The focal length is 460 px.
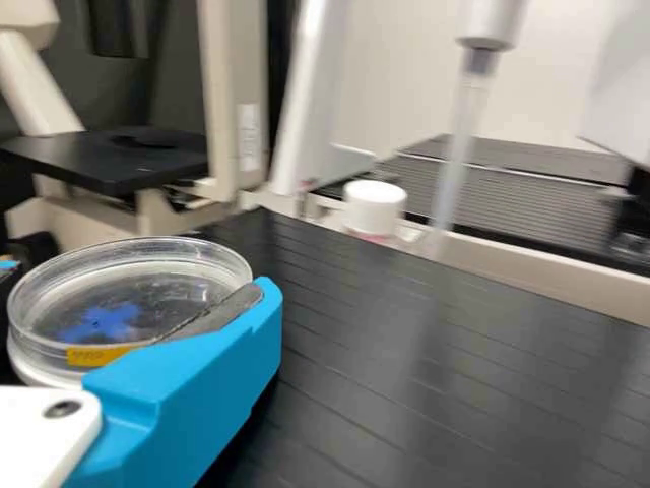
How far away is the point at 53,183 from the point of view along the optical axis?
0.476 m

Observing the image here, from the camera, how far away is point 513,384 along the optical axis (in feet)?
0.586

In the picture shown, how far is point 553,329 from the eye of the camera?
0.218 meters

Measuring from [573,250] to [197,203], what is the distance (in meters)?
0.321

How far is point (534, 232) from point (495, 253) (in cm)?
3.7

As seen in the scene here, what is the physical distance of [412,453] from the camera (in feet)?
0.471

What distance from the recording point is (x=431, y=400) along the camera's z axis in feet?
0.550

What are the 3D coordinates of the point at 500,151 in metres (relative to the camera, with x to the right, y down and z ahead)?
(0.247, -0.128, 0.646)

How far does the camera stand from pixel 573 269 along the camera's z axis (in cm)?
31.0

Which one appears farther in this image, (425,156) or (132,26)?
(425,156)

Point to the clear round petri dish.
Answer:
(153, 295)

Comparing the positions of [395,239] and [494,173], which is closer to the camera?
[395,239]

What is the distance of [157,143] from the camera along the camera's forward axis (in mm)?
465

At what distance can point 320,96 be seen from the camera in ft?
1.202

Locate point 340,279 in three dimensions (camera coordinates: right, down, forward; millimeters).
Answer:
(9, 20, 256)

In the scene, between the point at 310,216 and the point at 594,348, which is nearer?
the point at 594,348

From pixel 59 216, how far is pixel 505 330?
43.3cm

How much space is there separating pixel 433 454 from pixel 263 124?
11.58 inches
